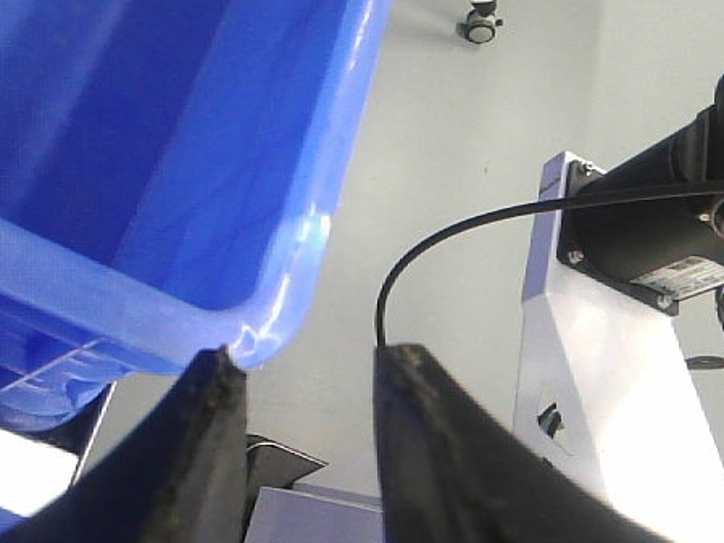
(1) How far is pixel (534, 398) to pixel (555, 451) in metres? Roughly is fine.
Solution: 0.04
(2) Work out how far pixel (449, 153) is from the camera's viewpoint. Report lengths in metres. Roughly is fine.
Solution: 1.55
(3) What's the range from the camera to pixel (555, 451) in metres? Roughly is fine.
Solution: 0.50
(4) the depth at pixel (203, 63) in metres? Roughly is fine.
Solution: 0.39
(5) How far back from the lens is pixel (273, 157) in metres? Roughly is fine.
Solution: 0.23
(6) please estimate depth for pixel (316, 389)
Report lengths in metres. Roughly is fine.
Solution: 1.26
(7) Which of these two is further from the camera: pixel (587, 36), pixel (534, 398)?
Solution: pixel (587, 36)
